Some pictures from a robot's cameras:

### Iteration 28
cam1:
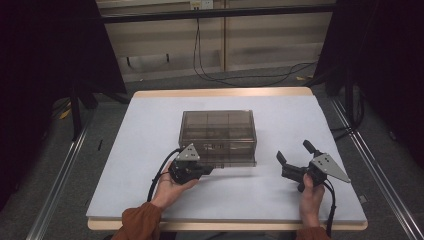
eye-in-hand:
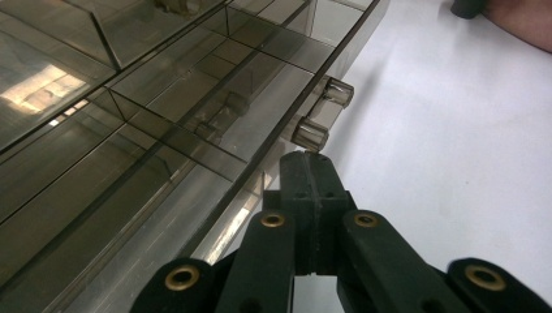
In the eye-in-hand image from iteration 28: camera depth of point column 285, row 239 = 64 millimetres.
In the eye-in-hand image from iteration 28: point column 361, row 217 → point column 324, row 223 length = 10 millimetres.

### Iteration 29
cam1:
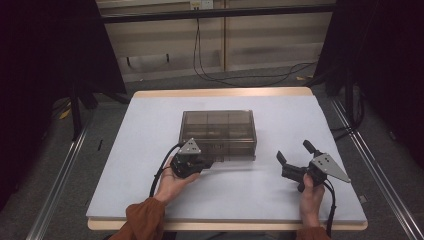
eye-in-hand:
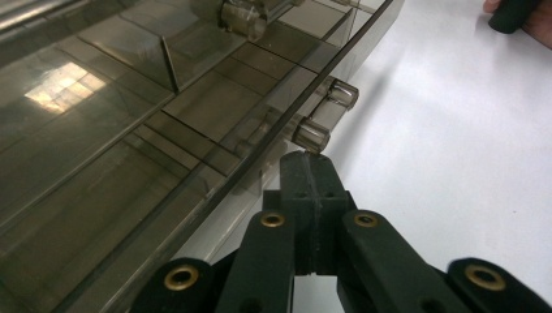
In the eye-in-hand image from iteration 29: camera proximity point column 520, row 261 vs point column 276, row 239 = Point column 276, row 239.
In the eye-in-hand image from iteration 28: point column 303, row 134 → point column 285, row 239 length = 53 millimetres.
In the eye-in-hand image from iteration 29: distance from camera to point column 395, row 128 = 177 millimetres.
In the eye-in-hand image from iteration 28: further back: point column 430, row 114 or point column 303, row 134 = Point column 430, row 114.
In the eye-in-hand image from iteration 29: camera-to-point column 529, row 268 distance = 136 millimetres.
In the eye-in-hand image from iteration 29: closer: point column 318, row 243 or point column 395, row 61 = Point column 318, row 243.
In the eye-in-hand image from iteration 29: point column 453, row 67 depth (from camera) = 217 millimetres.
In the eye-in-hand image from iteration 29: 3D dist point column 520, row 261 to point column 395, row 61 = 148 millimetres.
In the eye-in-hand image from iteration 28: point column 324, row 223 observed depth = 77 millimetres.
